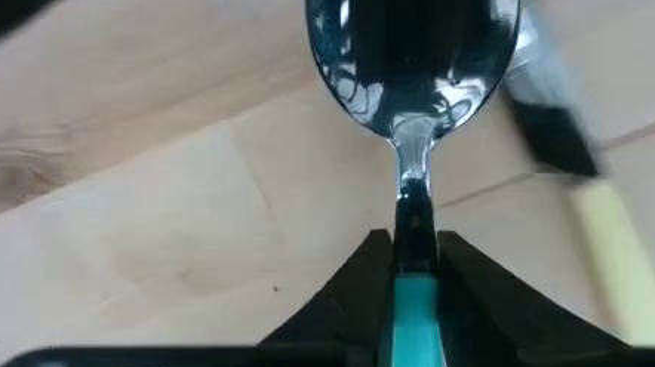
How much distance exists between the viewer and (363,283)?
78mm

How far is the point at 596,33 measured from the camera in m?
0.111

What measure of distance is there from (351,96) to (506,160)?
0.051 m

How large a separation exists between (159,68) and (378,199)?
66 mm

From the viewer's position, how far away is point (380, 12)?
0.293 ft

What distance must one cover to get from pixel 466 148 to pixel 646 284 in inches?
2.37

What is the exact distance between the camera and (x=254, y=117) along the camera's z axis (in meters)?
0.128

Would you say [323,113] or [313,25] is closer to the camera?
[313,25]

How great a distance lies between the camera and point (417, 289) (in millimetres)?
94

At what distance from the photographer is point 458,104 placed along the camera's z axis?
0.093 meters

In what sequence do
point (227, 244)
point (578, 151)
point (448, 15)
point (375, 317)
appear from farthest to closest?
1. point (227, 244)
2. point (578, 151)
3. point (448, 15)
4. point (375, 317)

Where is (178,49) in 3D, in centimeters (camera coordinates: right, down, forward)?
(-3.7, -3.4, 12.5)

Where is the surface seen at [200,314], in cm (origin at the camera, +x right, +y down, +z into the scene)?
(-3.7, 3.8, 14.6)

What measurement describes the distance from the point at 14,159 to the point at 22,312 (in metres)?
0.048

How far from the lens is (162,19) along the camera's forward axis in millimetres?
123

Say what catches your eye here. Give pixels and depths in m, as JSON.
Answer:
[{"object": "spoon", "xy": [414, 34], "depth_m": 0.089}]

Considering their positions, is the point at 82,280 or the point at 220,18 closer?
the point at 220,18

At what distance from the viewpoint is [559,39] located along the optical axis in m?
0.113
